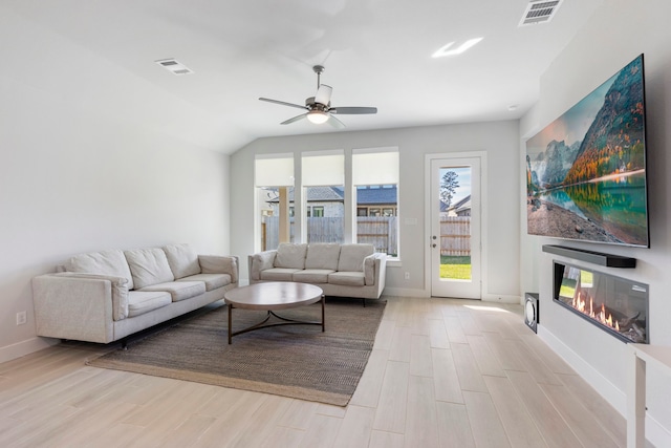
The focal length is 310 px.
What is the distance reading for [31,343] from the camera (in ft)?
9.77

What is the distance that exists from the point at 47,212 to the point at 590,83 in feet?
16.7

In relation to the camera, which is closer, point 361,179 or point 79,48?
point 79,48

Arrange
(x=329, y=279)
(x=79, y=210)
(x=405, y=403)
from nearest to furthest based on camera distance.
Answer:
(x=405, y=403) < (x=79, y=210) < (x=329, y=279)

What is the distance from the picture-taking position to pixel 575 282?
2.71m

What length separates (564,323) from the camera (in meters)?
2.86

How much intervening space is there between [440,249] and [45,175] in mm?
5201

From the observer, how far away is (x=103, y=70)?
10.4 feet

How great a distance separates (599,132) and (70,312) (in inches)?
182

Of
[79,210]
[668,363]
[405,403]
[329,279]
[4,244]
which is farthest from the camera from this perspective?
[329,279]

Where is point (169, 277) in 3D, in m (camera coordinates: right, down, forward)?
(-2.27, 0.73, 4.20)

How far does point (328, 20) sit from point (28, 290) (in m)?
3.74

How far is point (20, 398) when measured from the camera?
221 centimetres

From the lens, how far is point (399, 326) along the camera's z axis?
146 inches

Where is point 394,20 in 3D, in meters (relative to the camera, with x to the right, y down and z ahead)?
(0.48, -1.66, 2.51)

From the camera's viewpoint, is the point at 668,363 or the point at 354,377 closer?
the point at 668,363

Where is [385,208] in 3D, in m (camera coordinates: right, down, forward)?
(0.89, -0.28, 5.50)

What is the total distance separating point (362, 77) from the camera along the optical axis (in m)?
3.49

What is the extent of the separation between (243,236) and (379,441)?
194 inches

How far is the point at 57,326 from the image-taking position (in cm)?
296

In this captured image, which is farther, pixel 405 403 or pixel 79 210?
pixel 79 210

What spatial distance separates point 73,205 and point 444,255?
5.07m

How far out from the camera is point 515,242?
4824 mm
